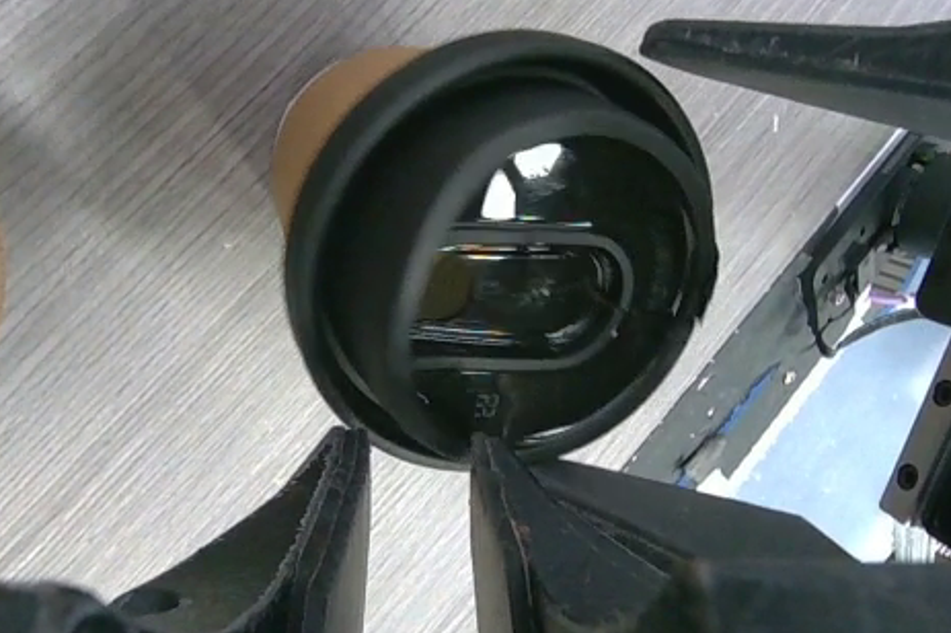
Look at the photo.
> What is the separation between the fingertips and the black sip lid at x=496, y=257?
3.7 centimetres
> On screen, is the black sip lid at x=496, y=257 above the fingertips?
yes
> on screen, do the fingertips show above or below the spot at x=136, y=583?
above
